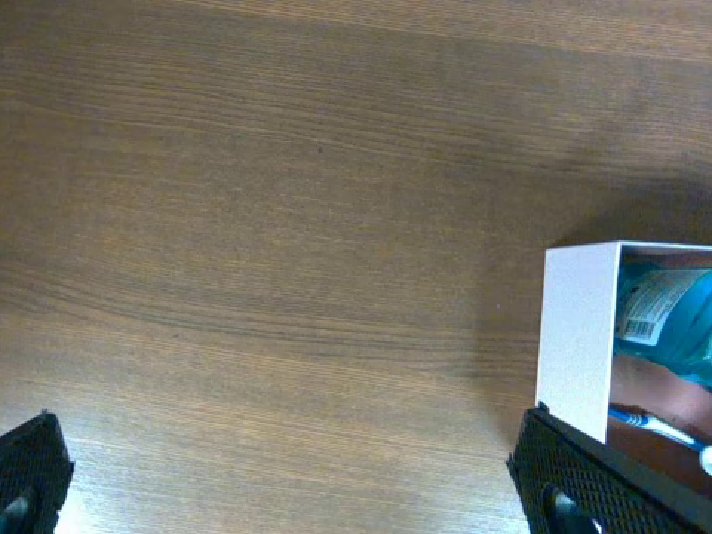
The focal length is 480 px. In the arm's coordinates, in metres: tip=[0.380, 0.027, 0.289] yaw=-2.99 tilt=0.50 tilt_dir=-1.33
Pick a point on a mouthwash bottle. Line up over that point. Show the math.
Mouthwash bottle: pixel (690, 327)
Where the gripper would land: (313, 326)
Error right in the picture ~ 0.215 m
Error up in the picture ~ 0.011 m
Picture right, in the arm's axes = (cos(yaw), sin(yaw)) = (cos(-2.99), sin(-2.99)) = (-0.989, -0.151)
Picture up, in the arm's axes = (-sin(yaw), cos(yaw)) = (0.151, -0.989)
Move = error right * picture right + error up * picture up = 0.215 * (-0.989, -0.151) + 0.011 * (0.151, -0.989) = (-0.211, -0.043) m
Goal = tip + move = (0.380, 0.027) + (-0.211, -0.043) = (0.169, -0.016) m
Distance to move = sqrt((-0.211)**2 + (-0.043)**2) = 0.215 m
Lined up to begin with (within 0.02 m)? 0.215 >= 0.02, so no
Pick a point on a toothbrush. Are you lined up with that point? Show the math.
Toothbrush: pixel (644, 422)
Where the gripper would land: (313, 326)
Error right in the picture ~ 0.262 m
Error up in the picture ~ -0.072 m
Picture right, in the arm's axes = (cos(yaw), sin(yaw)) = (cos(-2.99), sin(-2.99)) = (-0.989, -0.151)
Picture up, in the arm's axes = (-sin(yaw), cos(yaw)) = (0.151, -0.989)
Move = error right * picture right + error up * picture up = 0.262 * (-0.989, -0.151) + (-0.072) * (0.151, -0.989) = (-0.270, 0.032) m
Goal = tip + move = (0.380, 0.027) + (-0.270, 0.032) = (0.110, 0.059) m
Distance to move = sqrt((-0.270)**2 + 0.032**2) = 0.272 m
Lined up (within 0.02 m)? 0.272 >= 0.02, so no
